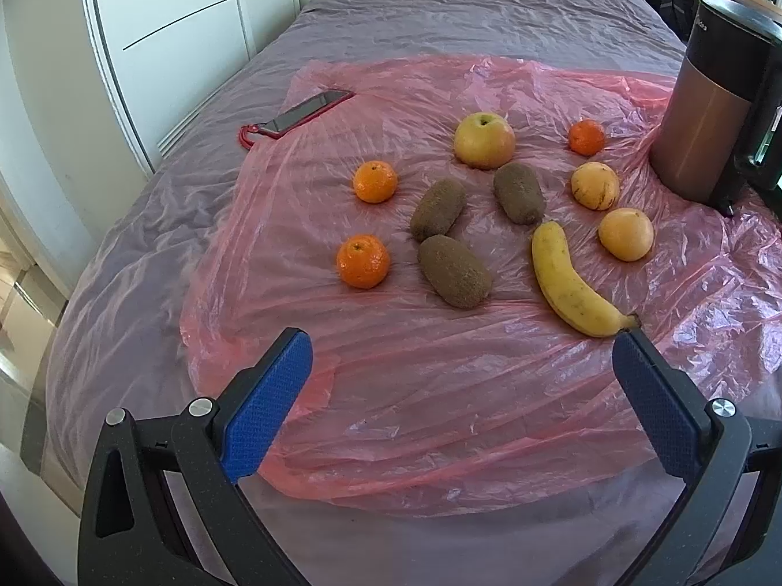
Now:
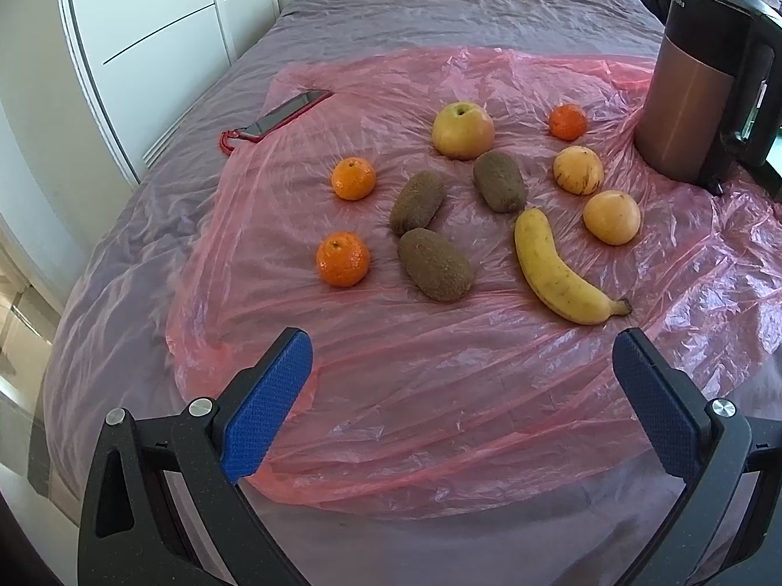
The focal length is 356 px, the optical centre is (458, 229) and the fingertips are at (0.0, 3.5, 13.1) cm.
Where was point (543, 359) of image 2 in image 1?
[555, 368]
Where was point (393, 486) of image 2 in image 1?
[407, 485]
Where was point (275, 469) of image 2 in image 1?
[288, 464]
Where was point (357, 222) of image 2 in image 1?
[377, 225]
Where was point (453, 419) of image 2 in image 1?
[467, 422]
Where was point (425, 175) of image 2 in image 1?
[447, 183]
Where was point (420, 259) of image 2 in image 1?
[440, 265]
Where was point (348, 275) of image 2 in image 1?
[368, 277]
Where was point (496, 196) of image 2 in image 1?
[516, 208]
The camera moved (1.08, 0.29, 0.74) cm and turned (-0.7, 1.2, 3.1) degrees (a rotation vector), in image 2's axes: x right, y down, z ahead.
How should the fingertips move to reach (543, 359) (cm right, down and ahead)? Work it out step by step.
In image 1: (555, 368)
Lens distortion: too large to triangulate
Estimated depth ≈ 21.2 cm
Right of the camera ≈ 5.4 cm
Down from the camera ≈ 8.4 cm
From the fingertips = (right, down, depth) - fingertips = (5.4, 8.4, 21.2) - (0.0, 3.5, 13.1) = (5.4, 4.9, 8.1) cm
Would closing now pinch that exact spot? no
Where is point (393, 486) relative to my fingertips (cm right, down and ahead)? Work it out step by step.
In image 1: (407, 485)
Lens distortion: too large to triangulate
Estimated depth ≈ 14.9 cm
Right of the camera ≈ -3.4 cm
Down from the camera ≈ 13.6 cm
From the fingertips = (right, down, depth) - fingertips = (-3.4, 13.6, 14.9) - (0.0, 3.5, 13.1) = (-3.4, 10.1, 1.8) cm
Would closing now pinch that exact spot? no
